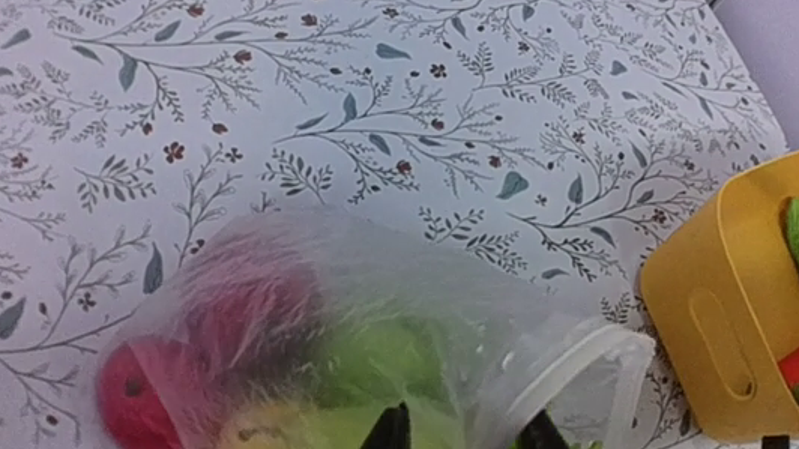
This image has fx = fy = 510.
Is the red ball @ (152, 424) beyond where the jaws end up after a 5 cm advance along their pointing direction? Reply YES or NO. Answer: YES.
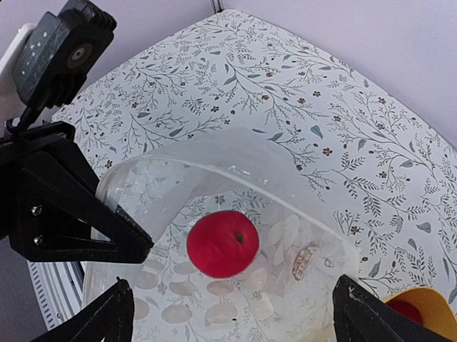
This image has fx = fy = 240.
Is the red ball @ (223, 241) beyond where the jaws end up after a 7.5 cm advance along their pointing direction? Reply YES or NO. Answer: YES.
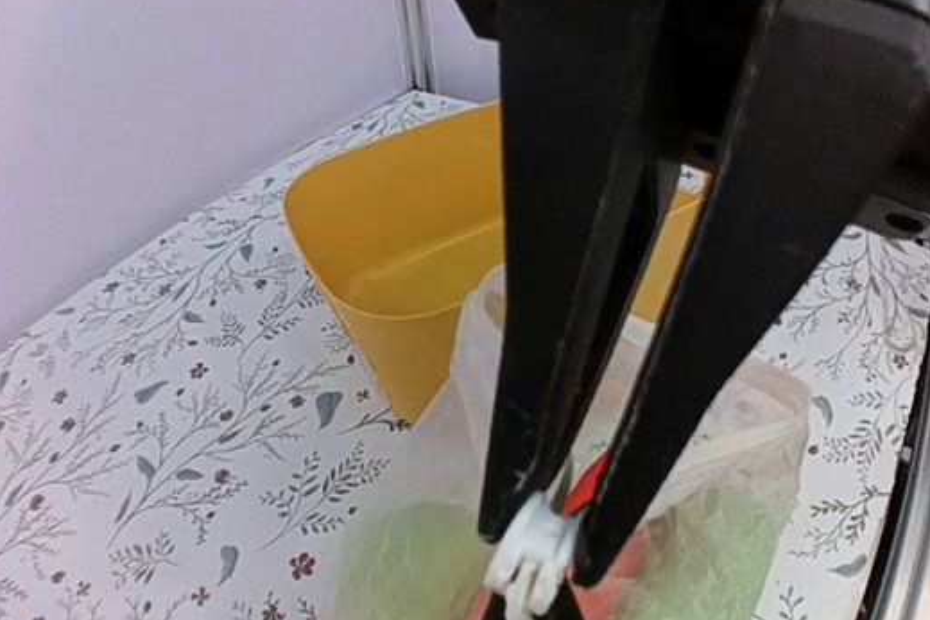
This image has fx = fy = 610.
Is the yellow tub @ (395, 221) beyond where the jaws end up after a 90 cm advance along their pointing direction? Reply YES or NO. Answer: NO.
